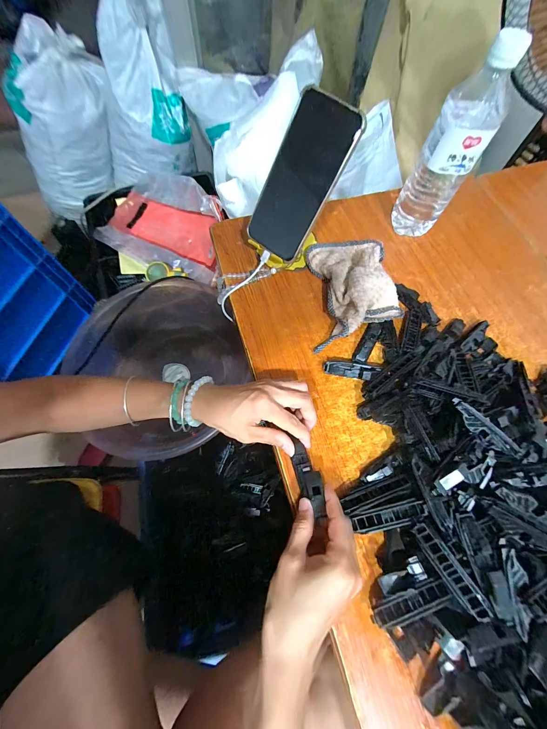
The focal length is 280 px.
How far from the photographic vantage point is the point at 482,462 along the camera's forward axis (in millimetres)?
270

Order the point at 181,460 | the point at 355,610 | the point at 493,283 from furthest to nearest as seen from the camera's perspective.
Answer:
the point at 181,460 > the point at 493,283 > the point at 355,610

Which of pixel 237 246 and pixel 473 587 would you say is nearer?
pixel 473 587

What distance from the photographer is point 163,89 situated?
812mm

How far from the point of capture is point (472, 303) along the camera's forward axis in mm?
407

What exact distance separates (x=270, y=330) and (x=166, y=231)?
0.66 metres

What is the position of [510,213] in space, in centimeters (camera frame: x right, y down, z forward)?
(42.3, -27.0, 49.1)

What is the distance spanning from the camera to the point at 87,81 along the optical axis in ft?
2.77

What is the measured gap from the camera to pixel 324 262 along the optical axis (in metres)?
0.41

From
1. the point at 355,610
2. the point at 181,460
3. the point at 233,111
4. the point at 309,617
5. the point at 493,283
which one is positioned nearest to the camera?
the point at 309,617

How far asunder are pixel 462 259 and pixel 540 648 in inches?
18.29

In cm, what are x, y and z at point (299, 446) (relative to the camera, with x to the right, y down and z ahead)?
(2.8, 8.8, 29.5)

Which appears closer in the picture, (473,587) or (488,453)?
(473,587)

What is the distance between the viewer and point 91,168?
0.95m

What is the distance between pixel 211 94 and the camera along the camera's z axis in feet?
2.57

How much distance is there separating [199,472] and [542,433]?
1.858ft

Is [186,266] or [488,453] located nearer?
[488,453]

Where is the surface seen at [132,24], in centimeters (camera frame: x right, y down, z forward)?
(-39.3, -95.0, 77.0)

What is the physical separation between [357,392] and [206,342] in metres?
0.43

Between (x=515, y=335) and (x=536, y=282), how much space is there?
11.7cm

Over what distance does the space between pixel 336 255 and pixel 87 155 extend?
1.01 meters

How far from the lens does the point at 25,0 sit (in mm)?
1434

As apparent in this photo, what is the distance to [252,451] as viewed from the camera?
2.028 ft
